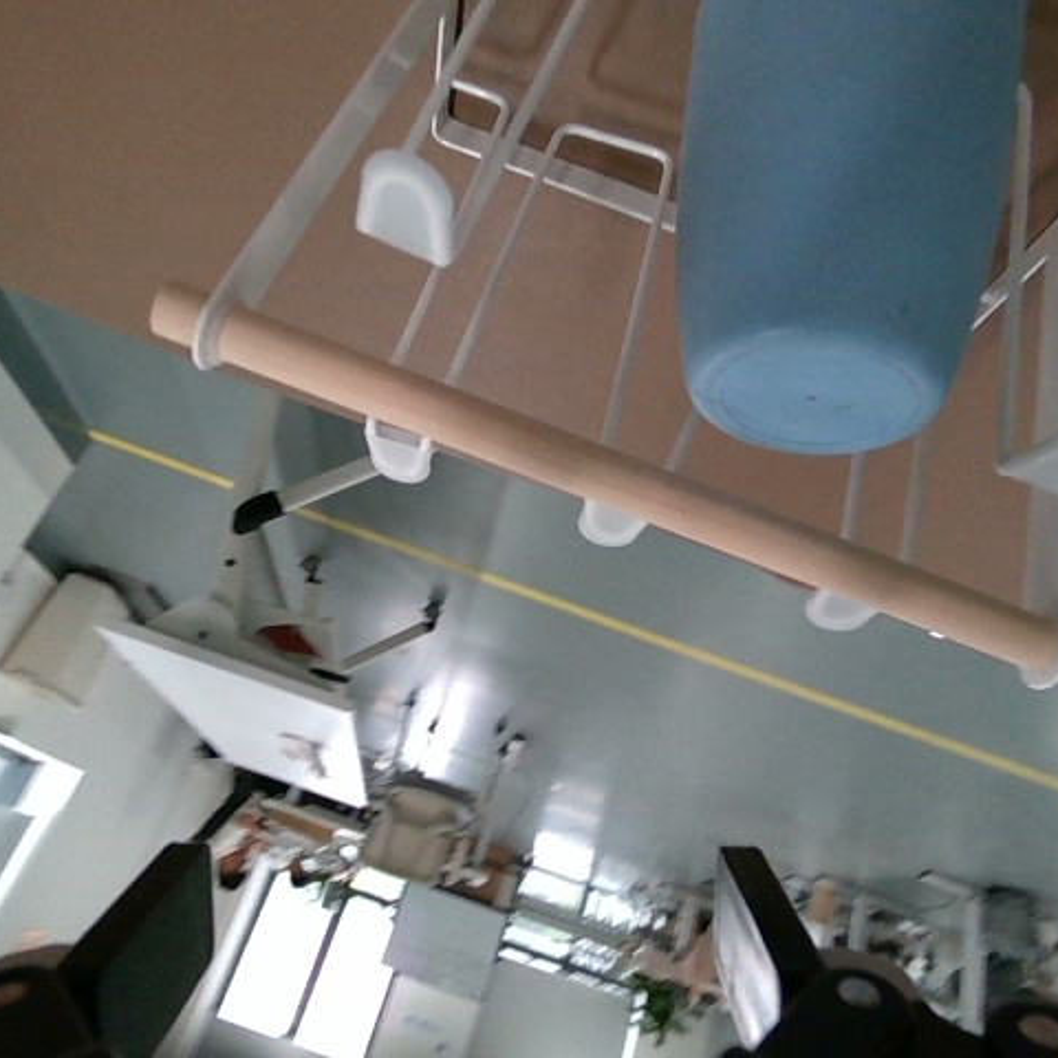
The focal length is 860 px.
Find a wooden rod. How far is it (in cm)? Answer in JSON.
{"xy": [267, 351], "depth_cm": 20.1}
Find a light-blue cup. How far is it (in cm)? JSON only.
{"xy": [851, 122], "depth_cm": 16.1}
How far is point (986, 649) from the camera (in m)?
0.212
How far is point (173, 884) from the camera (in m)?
0.134
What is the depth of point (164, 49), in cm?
35.3
